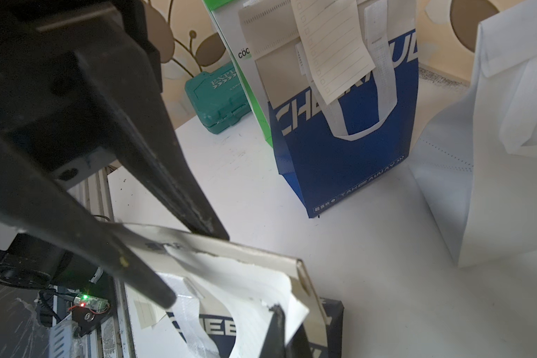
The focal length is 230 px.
Measured left/right from the fingertips, the receipt seen at (326, 4) sits 1.5 inches right.
To point straight at the receipt seen at (326, 4), the robot's hand shifts in its camera picture up.
